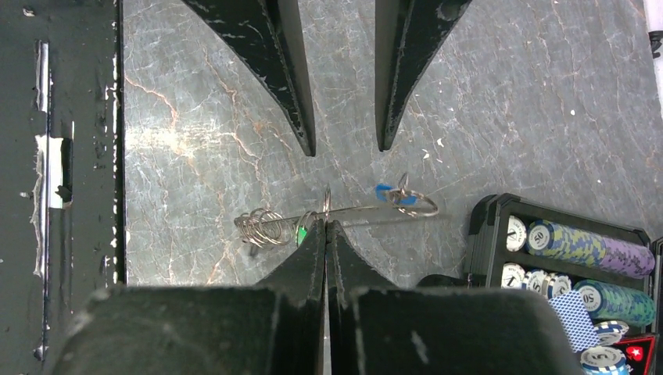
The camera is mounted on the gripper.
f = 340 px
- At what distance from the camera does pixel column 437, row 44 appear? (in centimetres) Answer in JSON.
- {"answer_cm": 9.9}
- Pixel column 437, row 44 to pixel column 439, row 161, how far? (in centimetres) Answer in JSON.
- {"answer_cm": 32.2}
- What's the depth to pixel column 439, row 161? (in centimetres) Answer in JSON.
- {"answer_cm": 40.5}
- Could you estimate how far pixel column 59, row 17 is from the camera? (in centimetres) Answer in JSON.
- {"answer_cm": 34.1}
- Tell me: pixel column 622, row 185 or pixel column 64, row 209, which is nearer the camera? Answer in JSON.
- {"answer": "pixel column 64, row 209"}
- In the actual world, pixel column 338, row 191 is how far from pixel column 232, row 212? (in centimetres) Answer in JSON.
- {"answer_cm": 11.6}
